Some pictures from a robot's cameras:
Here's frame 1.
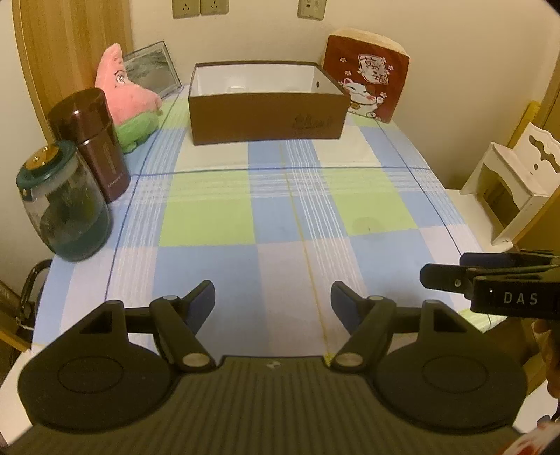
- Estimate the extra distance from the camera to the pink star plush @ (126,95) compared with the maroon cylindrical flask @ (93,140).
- 4 inches
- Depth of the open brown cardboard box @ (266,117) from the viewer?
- 20 inches
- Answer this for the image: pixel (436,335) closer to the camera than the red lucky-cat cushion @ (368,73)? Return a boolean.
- true
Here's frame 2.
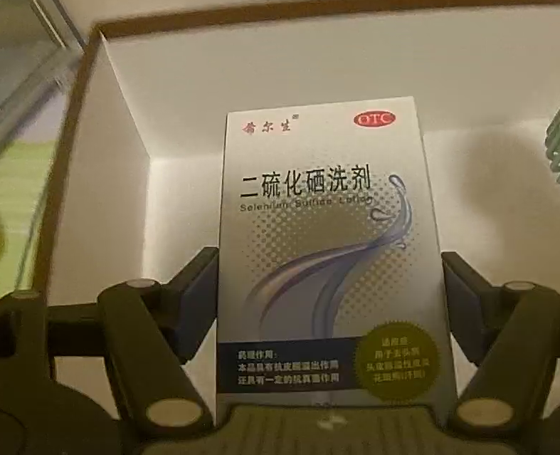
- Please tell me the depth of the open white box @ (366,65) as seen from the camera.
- 11 inches
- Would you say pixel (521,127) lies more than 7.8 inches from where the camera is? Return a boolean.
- true
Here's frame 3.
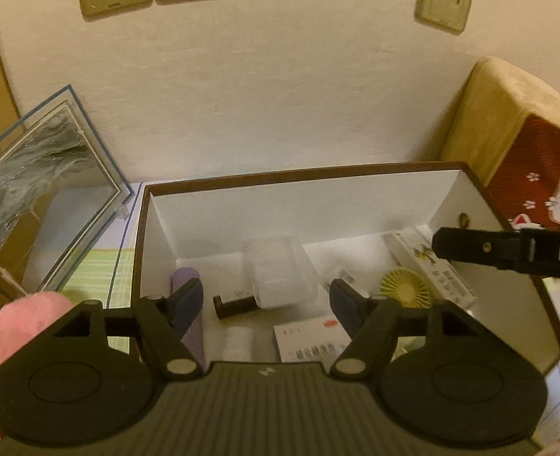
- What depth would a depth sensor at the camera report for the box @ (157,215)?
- 10 inches
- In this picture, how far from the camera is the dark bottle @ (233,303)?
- 11 inches
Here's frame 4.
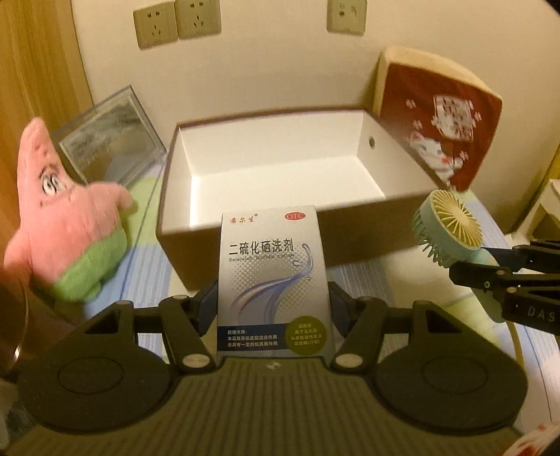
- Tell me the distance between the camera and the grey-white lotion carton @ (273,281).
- 6 inches
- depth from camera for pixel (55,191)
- 10 inches
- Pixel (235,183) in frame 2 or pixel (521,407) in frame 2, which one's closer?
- pixel (521,407) in frame 2
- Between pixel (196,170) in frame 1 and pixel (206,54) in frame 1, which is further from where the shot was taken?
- pixel (206,54) in frame 1
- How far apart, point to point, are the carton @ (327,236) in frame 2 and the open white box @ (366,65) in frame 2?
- 7 inches
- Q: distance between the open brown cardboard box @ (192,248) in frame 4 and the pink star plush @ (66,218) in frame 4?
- 7 inches
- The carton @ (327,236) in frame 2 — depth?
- 6 inches
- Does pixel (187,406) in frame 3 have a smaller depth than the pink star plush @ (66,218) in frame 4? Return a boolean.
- true
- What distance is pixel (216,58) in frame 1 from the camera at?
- 28 inches
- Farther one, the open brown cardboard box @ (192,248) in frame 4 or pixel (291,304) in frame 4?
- the open brown cardboard box @ (192,248) in frame 4
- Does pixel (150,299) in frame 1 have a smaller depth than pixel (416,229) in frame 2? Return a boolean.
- false
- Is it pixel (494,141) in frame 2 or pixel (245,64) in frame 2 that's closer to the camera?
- pixel (245,64) in frame 2
